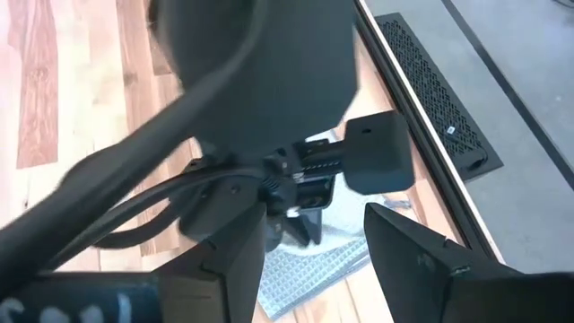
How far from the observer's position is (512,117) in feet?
5.25

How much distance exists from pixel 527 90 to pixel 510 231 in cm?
92.6

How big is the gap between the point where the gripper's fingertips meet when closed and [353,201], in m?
0.30

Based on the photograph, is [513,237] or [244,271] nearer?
[244,271]

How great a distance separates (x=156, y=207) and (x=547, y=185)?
1.83 m

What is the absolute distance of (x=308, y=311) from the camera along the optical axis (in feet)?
1.10

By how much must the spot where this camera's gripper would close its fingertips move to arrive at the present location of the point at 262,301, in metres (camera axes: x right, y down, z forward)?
(-0.042, 0.142, 0.226)

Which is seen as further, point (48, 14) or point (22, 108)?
point (48, 14)

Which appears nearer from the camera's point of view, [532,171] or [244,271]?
[244,271]

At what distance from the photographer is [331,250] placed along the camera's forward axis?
1.204ft

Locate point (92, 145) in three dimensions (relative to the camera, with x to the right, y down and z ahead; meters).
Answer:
(-0.263, -0.023, 0.385)

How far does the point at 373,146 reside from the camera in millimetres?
168

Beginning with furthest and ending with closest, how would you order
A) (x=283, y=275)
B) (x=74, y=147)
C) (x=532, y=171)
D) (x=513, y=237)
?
(x=532, y=171) > (x=513, y=237) > (x=74, y=147) > (x=283, y=275)

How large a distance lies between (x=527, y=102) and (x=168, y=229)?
205.4cm

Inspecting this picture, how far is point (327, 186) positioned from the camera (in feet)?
0.65

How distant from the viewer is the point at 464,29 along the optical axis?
1.86 m

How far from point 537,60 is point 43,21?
2431 mm

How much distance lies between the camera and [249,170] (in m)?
0.15

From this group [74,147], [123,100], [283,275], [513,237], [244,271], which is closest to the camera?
[244,271]

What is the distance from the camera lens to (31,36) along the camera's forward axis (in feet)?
1.45

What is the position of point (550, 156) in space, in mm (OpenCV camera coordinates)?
(1384, -34, 1522)

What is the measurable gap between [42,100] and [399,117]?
1.555 ft

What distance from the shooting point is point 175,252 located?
1.131ft

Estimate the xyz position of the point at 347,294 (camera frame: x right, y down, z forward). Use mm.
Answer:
(70, 159, 348)

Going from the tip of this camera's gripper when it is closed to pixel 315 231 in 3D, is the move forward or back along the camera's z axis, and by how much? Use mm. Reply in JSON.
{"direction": "forward", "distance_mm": 135}

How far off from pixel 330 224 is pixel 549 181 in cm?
166.0

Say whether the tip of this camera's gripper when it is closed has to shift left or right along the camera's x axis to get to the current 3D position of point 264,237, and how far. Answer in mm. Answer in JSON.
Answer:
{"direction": "left", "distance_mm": 19}
